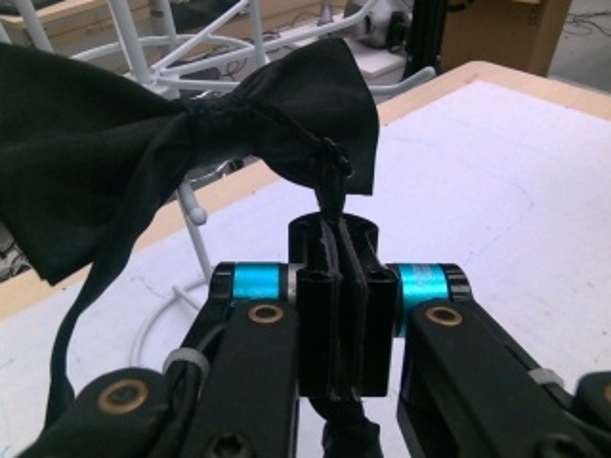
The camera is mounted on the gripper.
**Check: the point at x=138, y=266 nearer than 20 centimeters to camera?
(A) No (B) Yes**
A

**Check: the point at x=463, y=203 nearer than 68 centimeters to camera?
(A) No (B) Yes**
B

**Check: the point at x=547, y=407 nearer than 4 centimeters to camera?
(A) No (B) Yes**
A

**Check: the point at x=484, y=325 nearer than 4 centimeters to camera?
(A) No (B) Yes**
A

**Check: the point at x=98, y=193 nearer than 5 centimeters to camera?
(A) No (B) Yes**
A

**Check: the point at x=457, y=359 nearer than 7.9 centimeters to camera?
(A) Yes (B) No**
A

